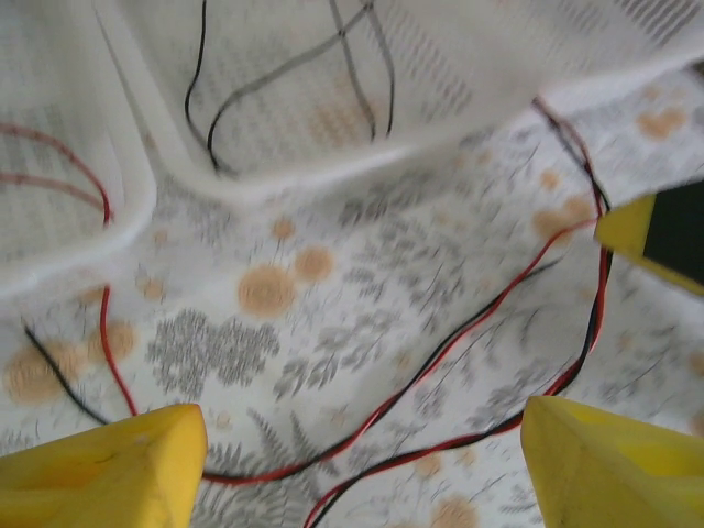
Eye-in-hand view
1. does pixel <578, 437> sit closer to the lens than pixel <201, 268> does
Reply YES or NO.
YES.
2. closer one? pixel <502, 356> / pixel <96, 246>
pixel <96, 246>
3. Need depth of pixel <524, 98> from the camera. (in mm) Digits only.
299
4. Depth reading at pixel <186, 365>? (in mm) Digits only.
281
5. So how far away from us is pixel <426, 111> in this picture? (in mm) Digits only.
393
